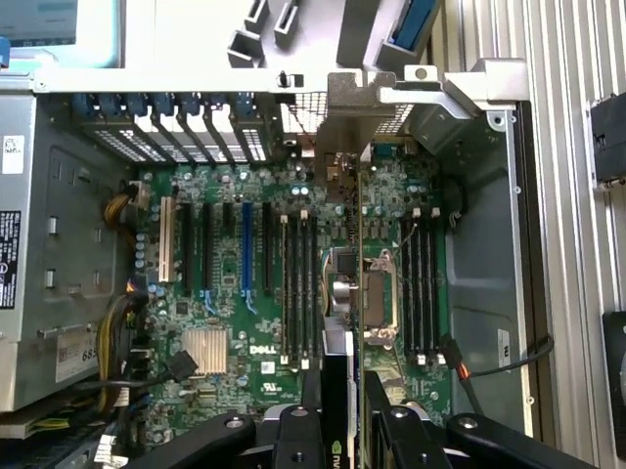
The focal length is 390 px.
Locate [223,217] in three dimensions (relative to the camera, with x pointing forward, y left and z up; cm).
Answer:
(39.9, 9.2, 2.2)

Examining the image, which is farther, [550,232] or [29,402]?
[550,232]

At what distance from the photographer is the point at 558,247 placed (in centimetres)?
43.3

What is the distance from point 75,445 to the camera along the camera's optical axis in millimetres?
324

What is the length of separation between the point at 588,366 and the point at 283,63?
483 millimetres

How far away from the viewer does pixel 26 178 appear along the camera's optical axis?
0.254 m

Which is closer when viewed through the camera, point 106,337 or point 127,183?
point 106,337

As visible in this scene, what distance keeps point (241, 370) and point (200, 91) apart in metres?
0.265

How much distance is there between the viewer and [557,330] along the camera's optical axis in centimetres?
42.3

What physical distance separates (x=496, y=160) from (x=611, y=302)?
28.1 cm

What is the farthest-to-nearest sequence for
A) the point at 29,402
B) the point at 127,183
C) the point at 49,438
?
1. the point at 127,183
2. the point at 49,438
3. the point at 29,402

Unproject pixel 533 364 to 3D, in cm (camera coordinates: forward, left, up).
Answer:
(24.6, -14.3, -8.1)

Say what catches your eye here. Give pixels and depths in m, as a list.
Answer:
- gpu [335,376]: 0.120 m
- motherboard [197,293]: 0.393 m

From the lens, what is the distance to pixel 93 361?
0.331m

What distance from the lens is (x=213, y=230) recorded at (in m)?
0.400

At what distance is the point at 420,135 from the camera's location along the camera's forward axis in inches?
13.86

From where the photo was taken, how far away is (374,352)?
0.391 m

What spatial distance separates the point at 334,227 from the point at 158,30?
0.315 metres
